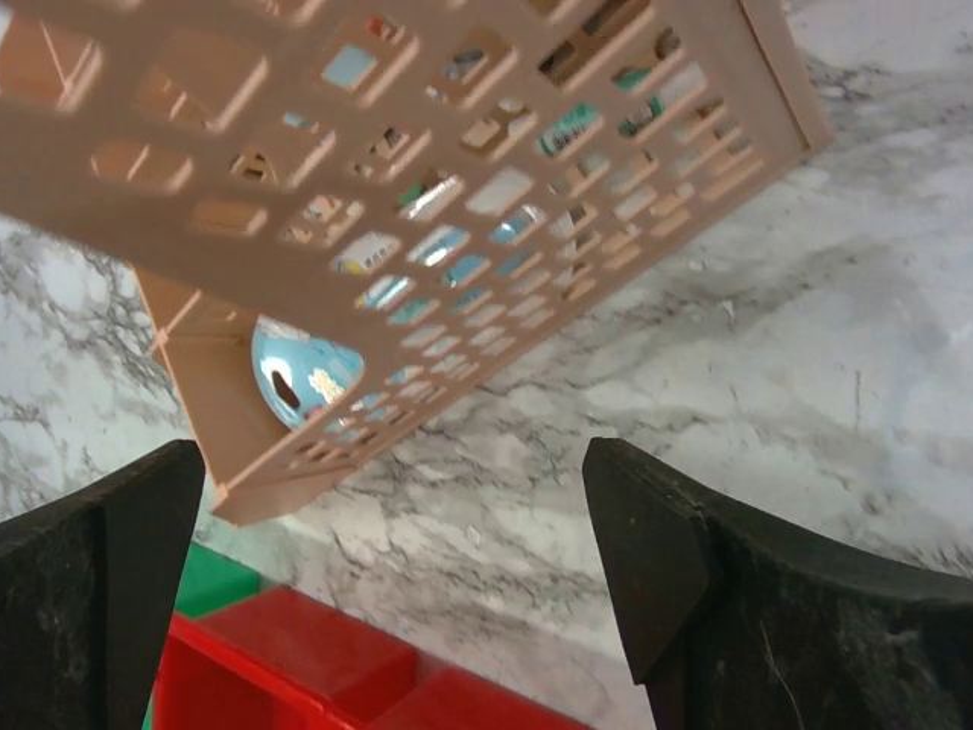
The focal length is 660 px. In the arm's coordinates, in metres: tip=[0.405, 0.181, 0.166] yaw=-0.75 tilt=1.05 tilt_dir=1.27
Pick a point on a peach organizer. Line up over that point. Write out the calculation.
Peach organizer: pixel (171, 140)
Where the gripper would land: (624, 419)
Error right in the image ≈ 0.010 m, after correcting for the viewing angle (in raw pixels, the point is left of the landing spot)
Error up in the image ≈ 0.050 m
Image right, in the arm's axes = (cos(yaw), sin(yaw)) = (cos(-0.75), sin(-0.75)) = (0.732, -0.682)
Image up, in the arm's axes = (-sin(yaw), cos(yaw)) = (0.682, 0.732)
Move = error right × image right + error up × image up = 0.010 × (0.732, -0.682) + 0.050 × (0.682, 0.732) = (0.041, 0.030) m
New position = tip + move = (0.405, 0.181) + (0.041, 0.030) = (0.446, 0.211) m
Distance to move = √(0.041² + 0.030²) = 0.051 m
Lined up before moving (within 0.02 m)? 0.051 ≥ 0.02, so no
